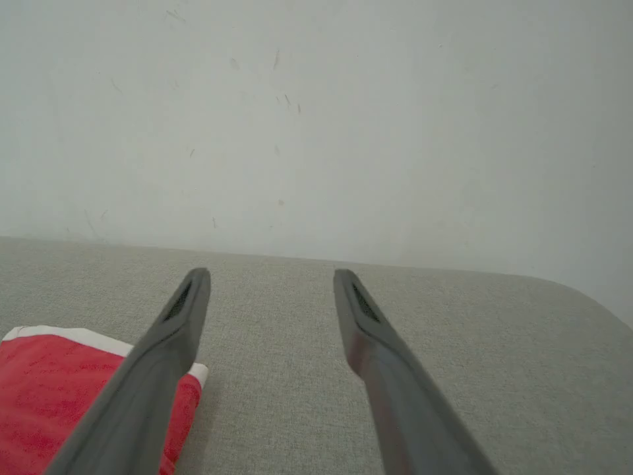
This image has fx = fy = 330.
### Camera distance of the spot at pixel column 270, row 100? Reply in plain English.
The spot at pixel column 270, row 100 lies at roughly 0.486 m from the camera.

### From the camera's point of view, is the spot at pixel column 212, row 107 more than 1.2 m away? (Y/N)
N

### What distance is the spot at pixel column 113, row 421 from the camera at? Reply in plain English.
The camera is separated from the spot at pixel column 113, row 421 by 0.054 m.

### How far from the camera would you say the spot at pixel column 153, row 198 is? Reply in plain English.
From the lens, the spot at pixel column 153, row 198 is about 0.570 m away.

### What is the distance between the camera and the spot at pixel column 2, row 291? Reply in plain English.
By my estimate, the spot at pixel column 2, row 291 is 0.311 m from the camera.

